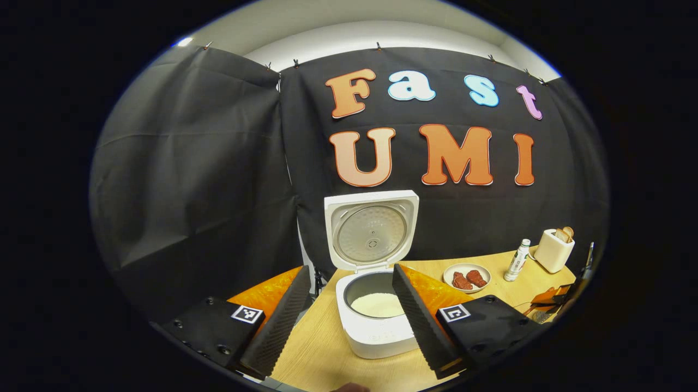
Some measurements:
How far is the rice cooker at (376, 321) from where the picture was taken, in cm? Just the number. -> 26.1
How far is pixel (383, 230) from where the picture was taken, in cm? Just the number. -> 43.5
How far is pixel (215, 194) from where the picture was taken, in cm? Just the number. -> 49.9
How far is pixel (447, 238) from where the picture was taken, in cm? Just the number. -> 72.8
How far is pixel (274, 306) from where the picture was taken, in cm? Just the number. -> 7.6
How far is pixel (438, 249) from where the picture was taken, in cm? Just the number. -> 75.6
